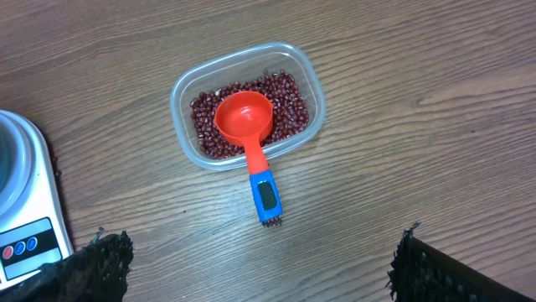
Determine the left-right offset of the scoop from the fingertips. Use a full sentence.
Centering the tool tip on the scoop calls for a sideways translation of 26 millimeters to the left.
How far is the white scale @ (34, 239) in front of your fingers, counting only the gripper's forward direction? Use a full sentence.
Depth-wise, along the approach, the white scale lies in front of the fingers by 173 millimeters.
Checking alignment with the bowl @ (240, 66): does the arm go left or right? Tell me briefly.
The bowl @ (240, 66) lies to the gripper's left.
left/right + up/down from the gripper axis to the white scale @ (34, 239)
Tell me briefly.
Move 275 millimeters to the left and 158 millimeters down.
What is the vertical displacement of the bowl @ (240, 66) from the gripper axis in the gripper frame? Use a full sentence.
To bring the jaws onto the bowl @ (240, 66) vertically in the wrist view, the gripper should travel 29 millimeters up.
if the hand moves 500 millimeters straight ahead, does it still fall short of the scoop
No.
